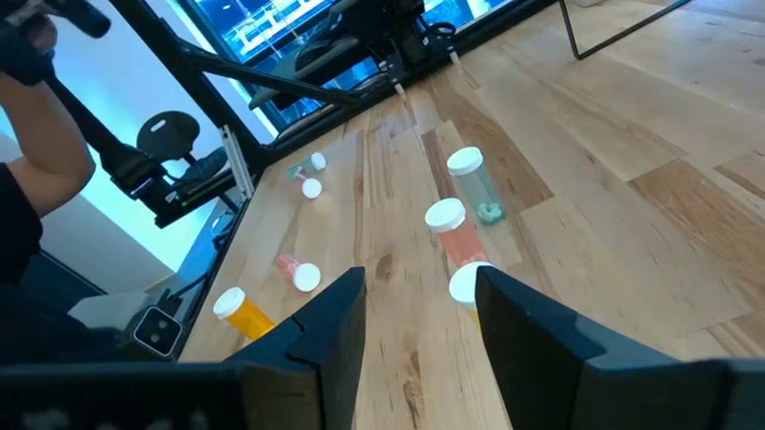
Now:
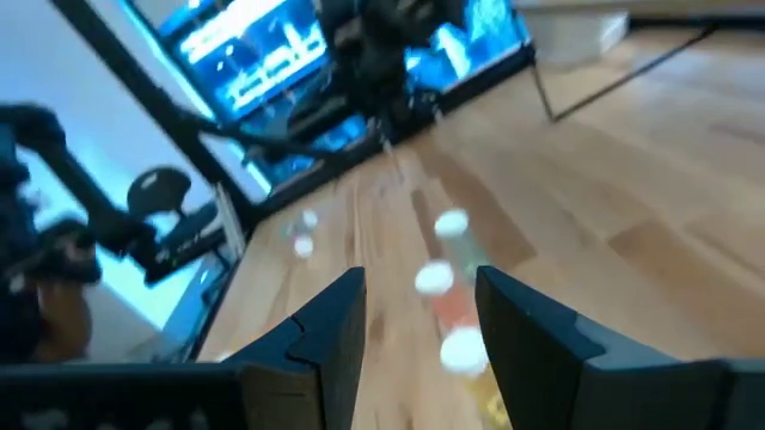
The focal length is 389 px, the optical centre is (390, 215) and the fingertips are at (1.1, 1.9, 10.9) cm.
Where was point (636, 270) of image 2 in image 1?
[659, 212]
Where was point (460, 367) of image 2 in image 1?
[469, 302]
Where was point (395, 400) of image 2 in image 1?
[400, 332]
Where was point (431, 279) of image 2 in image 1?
[442, 216]
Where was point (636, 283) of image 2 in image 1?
[657, 225]
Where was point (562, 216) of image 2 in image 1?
[582, 157]
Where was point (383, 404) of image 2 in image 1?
[388, 337]
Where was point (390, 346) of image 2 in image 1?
[397, 283]
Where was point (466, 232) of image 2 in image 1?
[480, 169]
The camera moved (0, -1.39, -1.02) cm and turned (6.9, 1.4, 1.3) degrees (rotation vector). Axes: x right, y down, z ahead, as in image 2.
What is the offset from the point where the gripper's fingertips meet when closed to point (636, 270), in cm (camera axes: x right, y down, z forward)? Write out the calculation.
Same point in image 1: (659, 212)
Lens distortion: small, but there's too little parallax to triangulate reliably
Depth by eye ~ 25.6 cm
Right of the camera ~ 16.4 cm
Down from the camera ~ 3.7 cm
Offset = (right, down, depth) - fingertips = (16.4, 3.7, 25.6) - (1.1, 1.9, 10.9) = (15.3, 1.8, 14.7) cm
If I closed now, would that point be between the fingertips? no
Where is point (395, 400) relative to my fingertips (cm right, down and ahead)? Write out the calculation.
Same point in image 1: (400, 332)
Lens distortion: small, but there's too little parallax to triangulate reliably
Depth by eye ~ 27.2 cm
Right of the camera ~ 0.3 cm
Down from the camera ~ 13.1 cm
Offset = (right, down, depth) - fingertips = (0.3, 13.1, 27.2) - (1.1, 1.9, 10.9) = (-0.8, 11.2, 16.3) cm
If I closed now, would that point be between the fingertips? no
